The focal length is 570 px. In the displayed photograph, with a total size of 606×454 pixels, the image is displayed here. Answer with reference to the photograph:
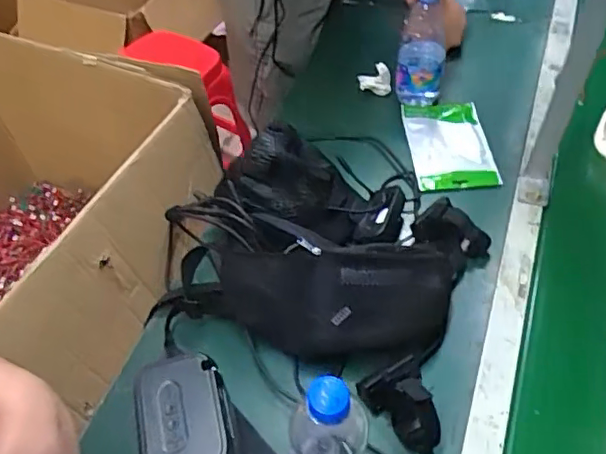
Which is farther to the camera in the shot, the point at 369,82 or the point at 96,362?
the point at 369,82

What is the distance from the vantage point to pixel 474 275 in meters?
0.726

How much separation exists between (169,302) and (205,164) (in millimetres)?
216

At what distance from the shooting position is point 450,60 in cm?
97.5

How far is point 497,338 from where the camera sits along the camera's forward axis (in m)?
0.665

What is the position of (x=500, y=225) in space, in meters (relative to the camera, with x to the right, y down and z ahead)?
(0.264, -0.002, 0.763)

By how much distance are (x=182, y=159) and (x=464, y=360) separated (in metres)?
0.439

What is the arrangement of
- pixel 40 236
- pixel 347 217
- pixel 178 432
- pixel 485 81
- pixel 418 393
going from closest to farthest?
pixel 178 432 < pixel 418 393 < pixel 347 217 < pixel 40 236 < pixel 485 81

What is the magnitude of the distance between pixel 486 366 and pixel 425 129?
0.381 meters

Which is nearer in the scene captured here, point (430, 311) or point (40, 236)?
point (430, 311)

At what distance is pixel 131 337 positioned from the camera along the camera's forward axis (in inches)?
27.52

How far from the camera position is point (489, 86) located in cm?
96.9

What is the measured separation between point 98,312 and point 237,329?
164 mm

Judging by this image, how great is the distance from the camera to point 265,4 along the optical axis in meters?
1.042

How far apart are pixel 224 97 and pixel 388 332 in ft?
3.389

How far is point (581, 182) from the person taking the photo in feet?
2.821

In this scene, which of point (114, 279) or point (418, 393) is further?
point (114, 279)

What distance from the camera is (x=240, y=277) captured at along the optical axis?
66.1 cm

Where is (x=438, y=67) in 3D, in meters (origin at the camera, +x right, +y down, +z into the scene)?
(0.205, -0.242, 0.866)

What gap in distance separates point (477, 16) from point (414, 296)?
646mm

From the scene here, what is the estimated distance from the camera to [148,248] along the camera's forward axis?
712 mm

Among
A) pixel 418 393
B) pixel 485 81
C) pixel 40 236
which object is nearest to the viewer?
pixel 418 393

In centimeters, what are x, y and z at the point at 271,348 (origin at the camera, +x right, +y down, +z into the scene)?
(-3.6, 14.0, 65.8)
